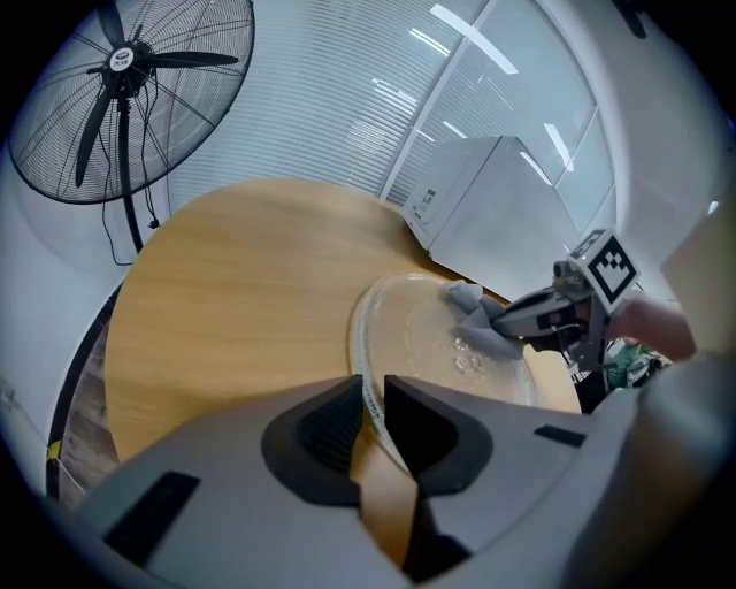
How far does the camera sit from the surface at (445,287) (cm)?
23 centimeters.
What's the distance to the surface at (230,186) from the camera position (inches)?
10 inches.
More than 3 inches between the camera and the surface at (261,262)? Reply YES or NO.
YES.
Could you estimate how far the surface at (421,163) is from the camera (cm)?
66 centimeters.
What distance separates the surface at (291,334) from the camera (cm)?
11 centimeters.
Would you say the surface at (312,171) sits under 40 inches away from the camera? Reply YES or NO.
YES.
